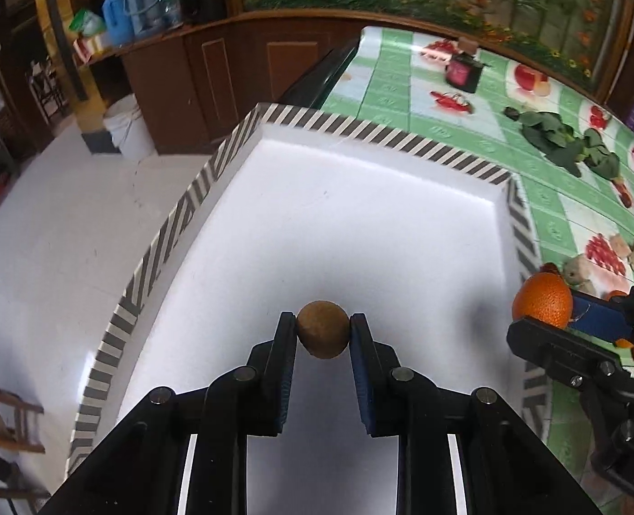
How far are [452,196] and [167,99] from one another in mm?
1447

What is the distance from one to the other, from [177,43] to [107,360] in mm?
1311

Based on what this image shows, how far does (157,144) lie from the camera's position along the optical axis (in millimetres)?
1363

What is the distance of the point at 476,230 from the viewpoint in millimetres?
195

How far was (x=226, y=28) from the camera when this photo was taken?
0.88m

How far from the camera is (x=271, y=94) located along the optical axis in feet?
3.96

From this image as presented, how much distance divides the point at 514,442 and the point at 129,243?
141.1 centimetres

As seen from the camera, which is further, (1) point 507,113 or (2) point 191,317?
(1) point 507,113

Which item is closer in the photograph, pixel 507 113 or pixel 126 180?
pixel 507 113

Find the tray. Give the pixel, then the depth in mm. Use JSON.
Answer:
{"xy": [370, 241], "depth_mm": 183}

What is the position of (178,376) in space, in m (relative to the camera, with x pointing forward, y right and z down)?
(0.130, -0.076, 0.065)

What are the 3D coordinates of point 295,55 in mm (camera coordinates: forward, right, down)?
(1010, -98, -902)

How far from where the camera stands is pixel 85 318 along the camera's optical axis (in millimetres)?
897

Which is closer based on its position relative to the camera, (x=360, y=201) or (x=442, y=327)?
(x=442, y=327)

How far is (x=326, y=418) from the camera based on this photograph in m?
0.13

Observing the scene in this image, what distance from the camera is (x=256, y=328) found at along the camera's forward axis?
149mm

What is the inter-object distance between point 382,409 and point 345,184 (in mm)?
171

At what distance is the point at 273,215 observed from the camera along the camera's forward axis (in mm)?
189
